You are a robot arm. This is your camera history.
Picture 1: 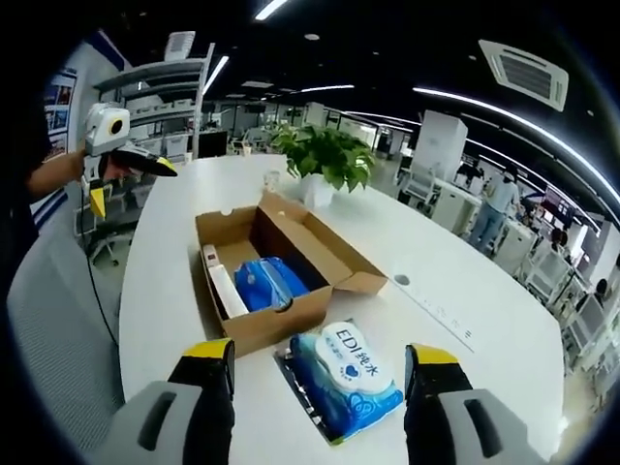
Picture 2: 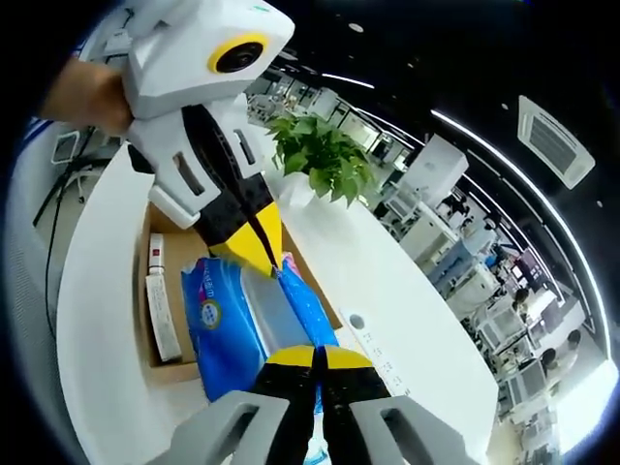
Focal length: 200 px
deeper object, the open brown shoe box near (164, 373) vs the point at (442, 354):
The point at (442, 354)
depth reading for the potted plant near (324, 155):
54.2 centimeters
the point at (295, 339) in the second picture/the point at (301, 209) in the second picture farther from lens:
The point at (301, 209) in the second picture
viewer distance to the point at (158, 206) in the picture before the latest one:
56.6 centimeters
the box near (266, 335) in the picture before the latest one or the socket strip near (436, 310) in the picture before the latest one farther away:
The socket strip
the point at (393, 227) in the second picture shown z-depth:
323.8 centimeters
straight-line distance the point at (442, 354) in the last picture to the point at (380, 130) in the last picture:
639.5 centimeters
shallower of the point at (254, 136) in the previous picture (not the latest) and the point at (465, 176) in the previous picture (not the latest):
The point at (465, 176) in the previous picture (not the latest)
